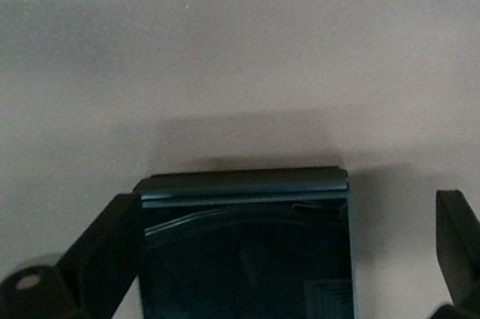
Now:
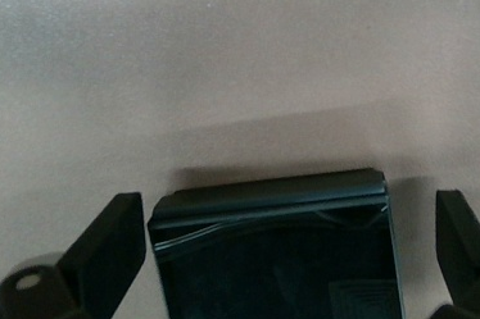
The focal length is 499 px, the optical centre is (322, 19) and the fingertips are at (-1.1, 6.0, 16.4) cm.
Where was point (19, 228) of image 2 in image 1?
[2, 209]
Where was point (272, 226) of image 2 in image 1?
[243, 220]
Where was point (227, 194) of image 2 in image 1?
[202, 182]
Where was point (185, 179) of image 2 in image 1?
[160, 167]
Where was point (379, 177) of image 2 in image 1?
[344, 173]
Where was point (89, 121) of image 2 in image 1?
[70, 109]
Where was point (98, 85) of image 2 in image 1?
[80, 76]
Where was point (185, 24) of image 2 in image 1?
[164, 24]
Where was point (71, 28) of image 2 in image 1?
[57, 22]
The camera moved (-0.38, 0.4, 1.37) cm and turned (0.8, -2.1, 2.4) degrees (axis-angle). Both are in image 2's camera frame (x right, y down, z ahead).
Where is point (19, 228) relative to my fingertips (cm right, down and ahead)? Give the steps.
Match in image 1: (2, 209)
Lens distortion: small, but the point shifts too little to triangulate reliably
Depth ≈ 16.1 cm
Right of the camera ≈ -9.9 cm
Down from the camera ≈ 6.9 cm
From the fingertips = (right, down, depth) - fingertips = (-9.9, 6.9, 16.1) - (-1.1, 6.0, 16.4) = (-8.8, 0.9, -0.3) cm
Between the fingers? no
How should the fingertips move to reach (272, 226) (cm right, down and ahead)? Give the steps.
Match in image 1: (243, 220)
Lens distortion: small
Corrected for the turn = (243, 220) rotated by (-0.8, 2.1, -2.4) degrees = (270, 230)
Disparity in y = 230 - 226 = 4 px, too small to triangulate
Depth ≈ 14.0 cm
Right of the camera = (x - centre x) * depth / focal length = (272 - 322) * 14.0 / 499 = -1.4 cm
Down from the camera = (y - centre y) * depth / focal length = (226 - 19) * 14.0 / 499 = 5.8 cm
From the fingertips = (right, down, depth) - fingertips = (-1.4, 5.8, 14.0) - (-1.1, 6.0, 16.4) = (-0.3, -0.2, -2.4) cm
Between the fingers? yes
